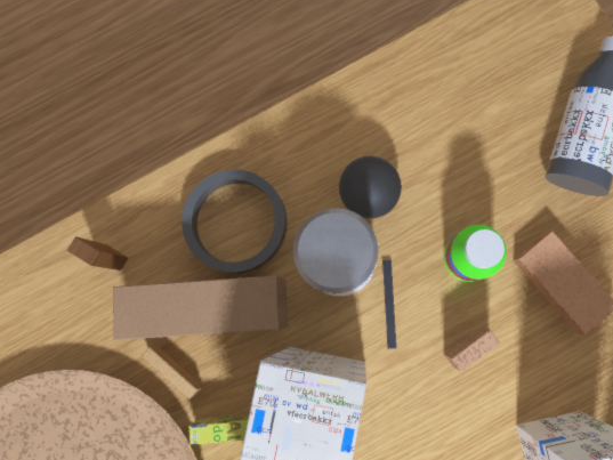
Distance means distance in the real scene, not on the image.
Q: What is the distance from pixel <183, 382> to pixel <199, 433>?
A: Roughly 0.046 m.
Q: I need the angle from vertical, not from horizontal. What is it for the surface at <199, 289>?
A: Roughly 90°.
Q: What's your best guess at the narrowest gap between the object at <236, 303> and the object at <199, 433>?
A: Roughly 0.075 m.
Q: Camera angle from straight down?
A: Roughly 7°.
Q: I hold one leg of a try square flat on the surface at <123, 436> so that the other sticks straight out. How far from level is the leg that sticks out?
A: Roughly 90°.
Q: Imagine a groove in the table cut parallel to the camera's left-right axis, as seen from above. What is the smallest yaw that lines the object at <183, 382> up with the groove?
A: Roughly 40°.
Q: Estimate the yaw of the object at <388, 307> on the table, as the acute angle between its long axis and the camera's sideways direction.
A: Roughly 87°.
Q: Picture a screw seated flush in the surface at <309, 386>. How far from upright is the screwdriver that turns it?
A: Roughly 0°.
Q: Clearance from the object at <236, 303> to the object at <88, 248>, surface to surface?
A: Roughly 0.027 m.
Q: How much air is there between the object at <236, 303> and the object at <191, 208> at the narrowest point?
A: Roughly 0.009 m.
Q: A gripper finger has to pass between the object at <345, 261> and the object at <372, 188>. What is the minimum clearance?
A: Roughly 0.009 m.
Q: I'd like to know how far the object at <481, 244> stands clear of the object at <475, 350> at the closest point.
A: Roughly 0.042 m.
